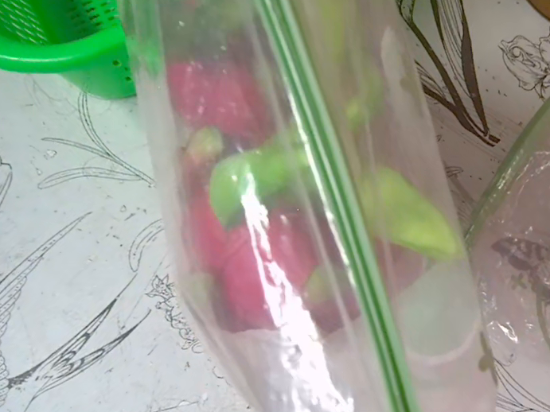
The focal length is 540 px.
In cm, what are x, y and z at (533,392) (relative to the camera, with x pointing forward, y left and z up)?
(33.4, -17.7, -12.1)

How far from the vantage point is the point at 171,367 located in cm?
38.1

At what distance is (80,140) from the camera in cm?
44.6

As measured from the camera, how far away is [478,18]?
0.436m

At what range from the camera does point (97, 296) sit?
15.94 inches

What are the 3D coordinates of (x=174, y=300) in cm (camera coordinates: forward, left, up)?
(39.6, 6.1, -6.1)

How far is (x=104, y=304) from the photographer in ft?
1.320

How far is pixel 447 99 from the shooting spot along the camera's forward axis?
417mm

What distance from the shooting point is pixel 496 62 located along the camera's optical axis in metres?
0.421

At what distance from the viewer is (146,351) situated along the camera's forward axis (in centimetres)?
38.7

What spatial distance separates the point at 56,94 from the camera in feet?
1.512
